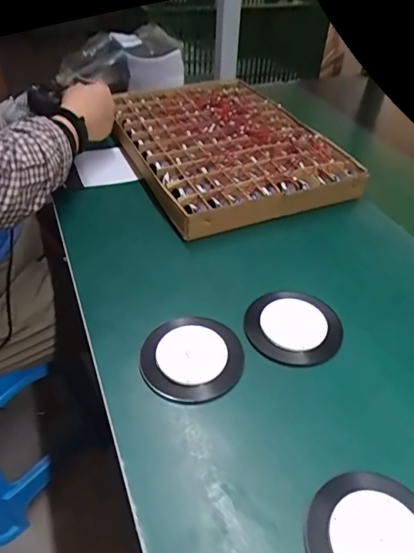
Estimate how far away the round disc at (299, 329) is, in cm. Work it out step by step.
Endpoints: (243, 329), (342, 329)
True size ≈ 10.4 cm
Size in the image = 342 − 243 = 99 px
Focal length ≈ 440 px
Distance = focal length × true size / size in the image = 440 × 10.4 / 99 = 46.2 cm
